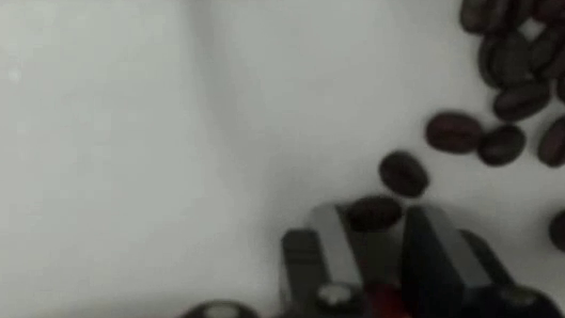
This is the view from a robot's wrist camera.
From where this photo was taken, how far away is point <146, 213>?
161 mm.
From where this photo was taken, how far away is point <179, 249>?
164 mm.
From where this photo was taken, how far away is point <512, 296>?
130 mm.
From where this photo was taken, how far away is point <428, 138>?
156 mm.
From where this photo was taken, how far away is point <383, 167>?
158 mm.
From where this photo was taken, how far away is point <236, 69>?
153 mm.
